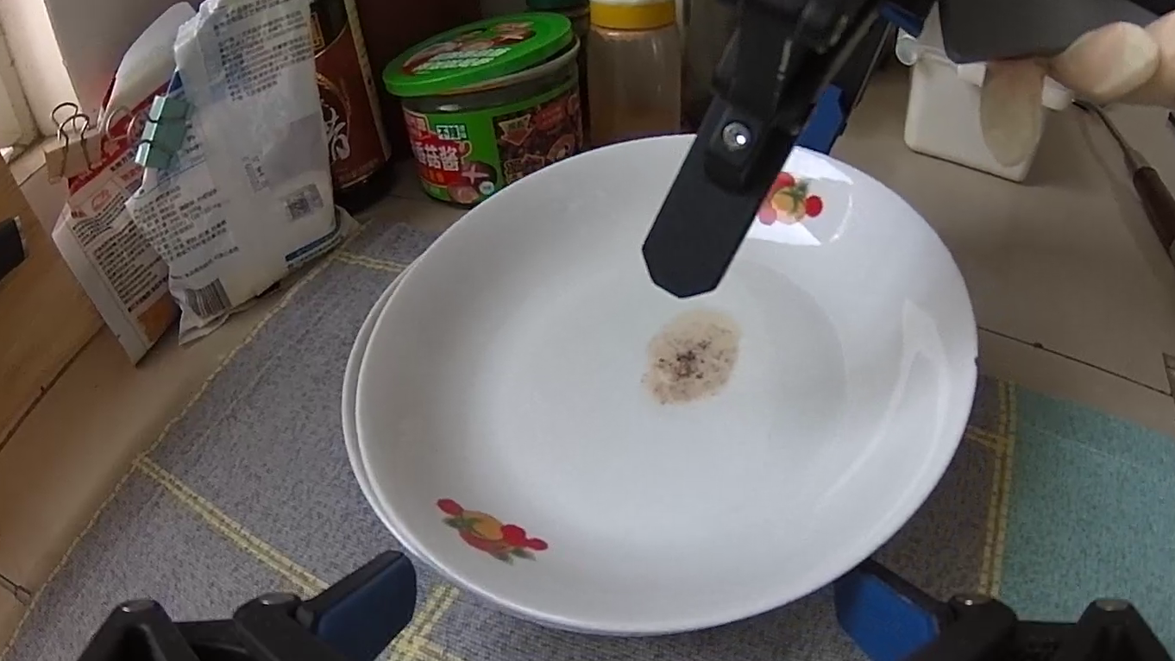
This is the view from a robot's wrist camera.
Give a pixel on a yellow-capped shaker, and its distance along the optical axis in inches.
column 635, row 59, 12.3 inches
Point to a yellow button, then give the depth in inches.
I don't see any yellow button in this image.
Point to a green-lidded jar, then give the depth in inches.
column 484, row 110, 10.9 inches
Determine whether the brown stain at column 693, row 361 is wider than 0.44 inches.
Yes.
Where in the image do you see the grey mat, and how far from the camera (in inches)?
column 229, row 499, 8.1 inches
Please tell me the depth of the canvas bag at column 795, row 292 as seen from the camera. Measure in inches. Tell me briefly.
I can't find the canvas bag in this picture.
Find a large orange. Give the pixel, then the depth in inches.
I'd need a view that shows the large orange, and this one doesn't.
